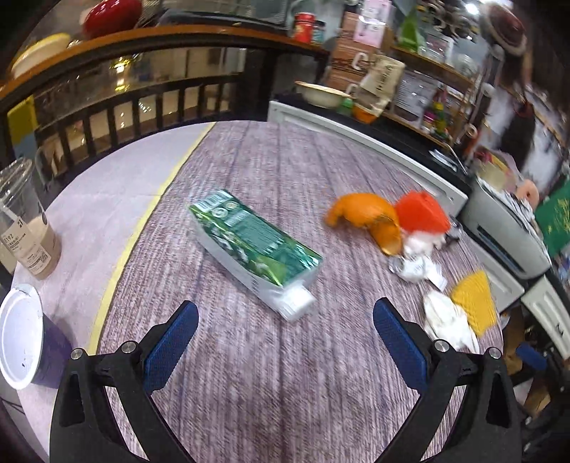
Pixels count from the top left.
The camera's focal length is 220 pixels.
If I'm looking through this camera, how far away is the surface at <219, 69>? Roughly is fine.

101 centimetres

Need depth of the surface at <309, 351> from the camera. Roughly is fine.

16 centimetres

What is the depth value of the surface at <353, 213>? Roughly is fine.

23 centimetres

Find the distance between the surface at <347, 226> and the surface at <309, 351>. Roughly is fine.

17 centimetres

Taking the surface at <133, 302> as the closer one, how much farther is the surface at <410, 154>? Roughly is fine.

40 centimetres

